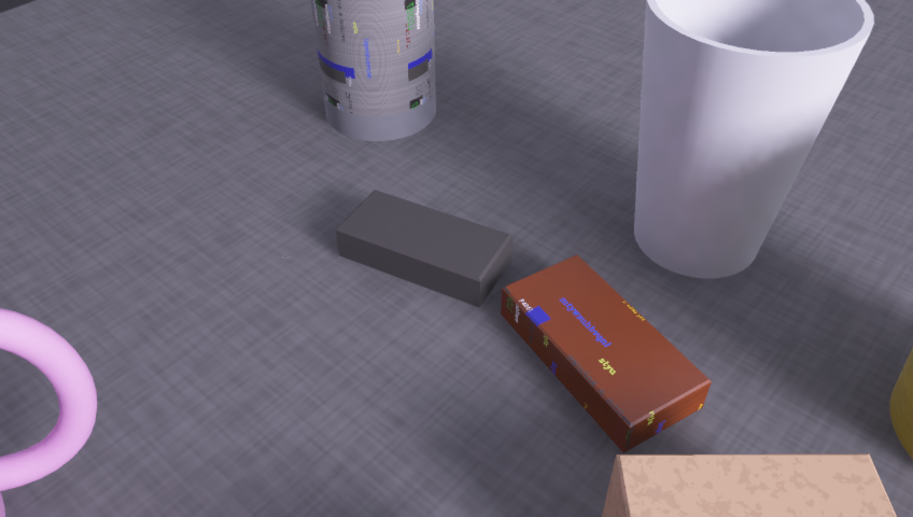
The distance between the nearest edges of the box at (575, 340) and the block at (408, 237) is 0.01 m.
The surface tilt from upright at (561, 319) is 90°.
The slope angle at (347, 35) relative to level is 90°.
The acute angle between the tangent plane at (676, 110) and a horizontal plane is 84°.
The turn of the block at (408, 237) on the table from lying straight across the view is 27°.
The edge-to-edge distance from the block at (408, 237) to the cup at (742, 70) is 0.06 m.
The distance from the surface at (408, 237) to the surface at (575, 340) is 0.08 m.
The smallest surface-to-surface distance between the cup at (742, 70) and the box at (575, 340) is 0.03 m.
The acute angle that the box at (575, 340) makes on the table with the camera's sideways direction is 59°.
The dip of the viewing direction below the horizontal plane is 43°.
